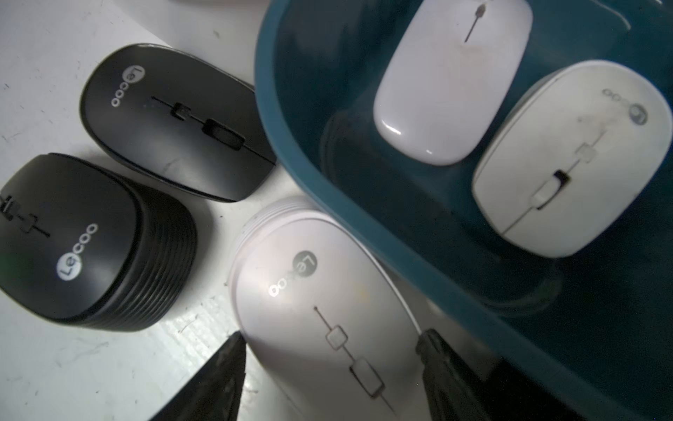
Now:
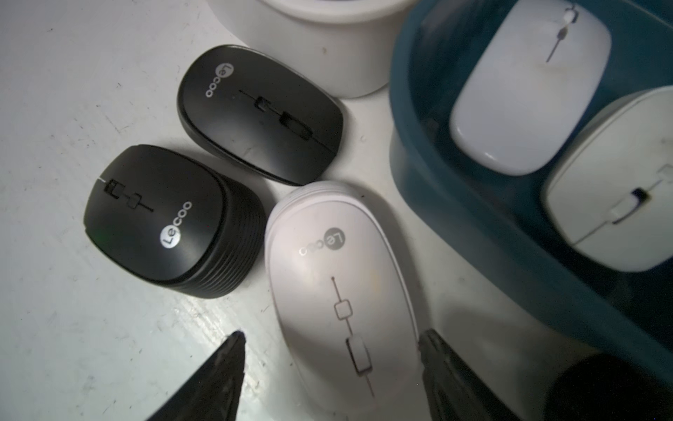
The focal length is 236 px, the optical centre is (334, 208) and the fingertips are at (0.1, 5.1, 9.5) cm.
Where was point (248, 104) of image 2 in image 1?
[163, 113]
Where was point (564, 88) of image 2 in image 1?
[484, 70]
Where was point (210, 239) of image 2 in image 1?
[118, 266]
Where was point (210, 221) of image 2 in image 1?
[121, 244]
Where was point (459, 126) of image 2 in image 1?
[383, 119]
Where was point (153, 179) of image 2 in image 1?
[51, 198]
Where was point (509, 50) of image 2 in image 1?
[427, 31]
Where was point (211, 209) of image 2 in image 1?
[122, 231]
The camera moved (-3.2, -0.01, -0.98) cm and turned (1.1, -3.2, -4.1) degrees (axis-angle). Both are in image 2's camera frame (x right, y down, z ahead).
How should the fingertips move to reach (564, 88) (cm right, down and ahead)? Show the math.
Match in image 1: (484, 70)
Lens distortion: small
Without the rotation = (484, 70) rotated by (-1.1, 3.2, 4.1) degrees = (511, 83)
Shift in x = 511 - 564 = -53 px
Pixels from centre = 511 - 334 = 177 px
Depth = (focal length × move right - pixels from centre × move ahead) / shift = (236 × (-3.2) - 177 × (-0.98)) / (-53) = (-755.2 - (-173.46)) / (-53) = -581.74 / (-53) = 11.0 cm
Right of the camera ≈ 10.8 cm
Down from the camera ≈ -5.2 cm
From the fingertips = (right, down, depth) - fingertips = (10.8, -5.2, 11.0) - (0.1, 5.1, 9.5) = (10.7, -10.3, 1.5) cm
Between the fingers? no
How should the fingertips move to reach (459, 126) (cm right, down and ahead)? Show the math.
Match in image 1: (383, 119)
Lens distortion: small
Without the rotation = (383, 119) rotated by (-1.1, 3.2, 4.1) degrees = (403, 127)
Shift in x = 403 - 459 = -56 px
Pixels from centre = 403 - 334 = 69 px
Depth = (focal length × move right - pixels from centre × move ahead) / shift = (236 × (-3.2) - 69 × (-0.98)) / (-56) = (-755.2 - (-67.62)) / (-56) = -687.58 / (-56) = 12.3 cm
Right of the camera ≈ 6.5 cm
Down from the camera ≈ -4.0 cm
From the fingertips = (right, down, depth) - fingertips = (6.5, -4.0, 12.3) - (0.1, 5.1, 9.5) = (6.4, -9.1, 2.8) cm
Between the fingers? no
